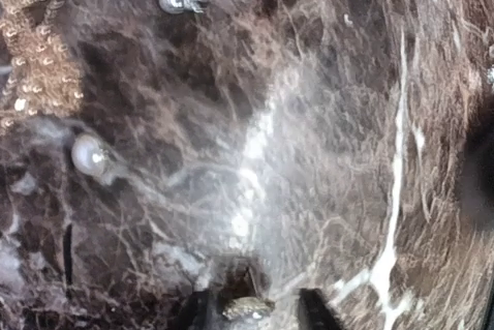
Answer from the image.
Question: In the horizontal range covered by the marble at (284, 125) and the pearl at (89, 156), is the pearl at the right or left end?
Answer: Left.

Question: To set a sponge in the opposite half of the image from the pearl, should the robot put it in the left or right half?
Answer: Right.

